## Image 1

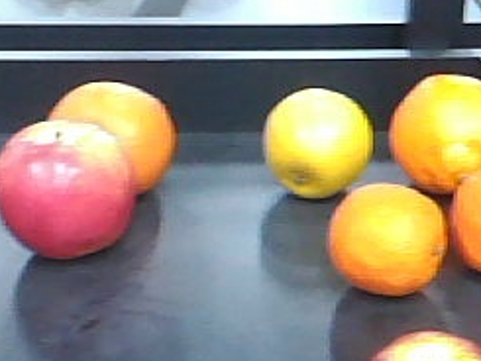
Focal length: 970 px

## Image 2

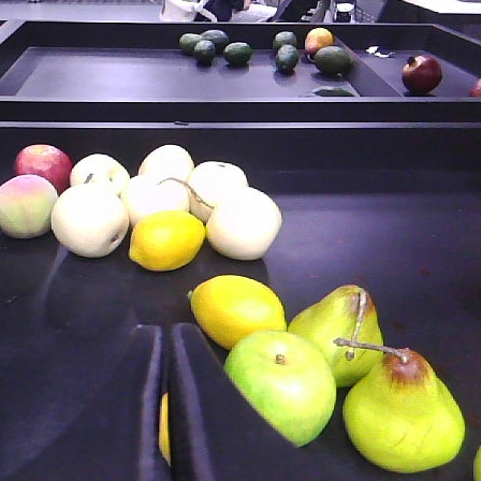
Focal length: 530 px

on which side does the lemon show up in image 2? left
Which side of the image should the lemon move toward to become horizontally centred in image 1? left
